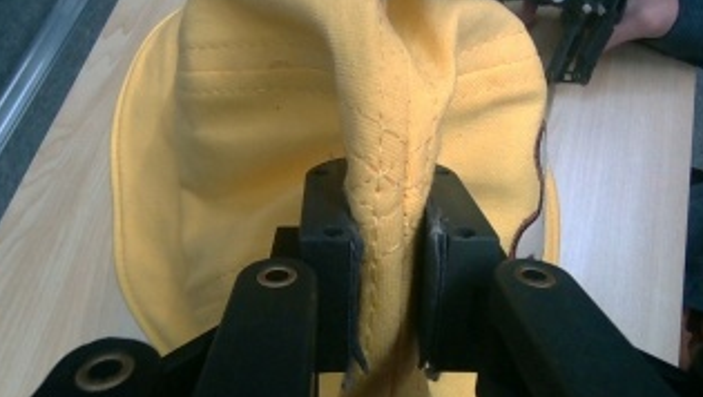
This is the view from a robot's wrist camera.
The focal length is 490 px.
Input: Please tell me the depth of point (599, 99) as seen from the camera.
1) 114.2 cm
2) 73.4 cm
3) 30.4 cm
4) 47.2 cm
Output: 4) 47.2 cm
Input: Point (45, 43) further away than point (681, 132)?
1) No
2) Yes
Output: 2) Yes
Input: Is it point (7, 97) or point (72, 224) that's closer to the camera?
1) point (7, 97)
2) point (72, 224)
Output: 2) point (72, 224)
